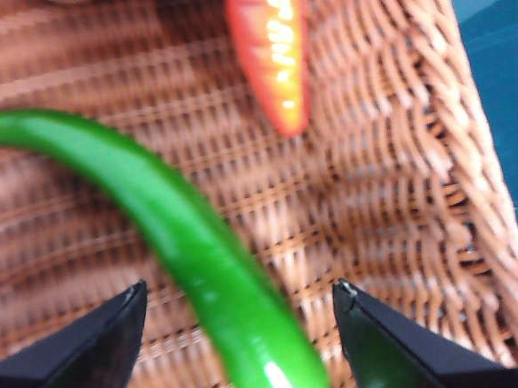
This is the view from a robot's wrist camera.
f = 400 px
Q1. L/R offset to the glossy green elongated pepper at pixel x=275, y=370 from the tips? Reply in plain English.
A1. 1.1 cm to the right or so.

Q2. Q: in the gripper frame, how should the end effector translate to align with the wicker basket at pixel x=387, y=199? Reply in plain English.
A2. 5.0 cm to the right and 2.7 cm up, then it's aligned.

Q3. How far must the end effector move forward until its tips are level with the wicker basket at pixel x=387, y=199? Reply in plain English.
A3. 1.7 cm or so.

Q4. Where along the depth axis is the glossy green elongated pepper at pixel x=275, y=370, counting from the camera? Reply in plain English.
A4. I'd estimate 12.6 cm.

Q5. Tell me whether the hand should shift up or down, as the wrist camera sees it, to point at the glossy green elongated pepper at pixel x=275, y=370. Reply in plain English.
A5. Move the hand down.

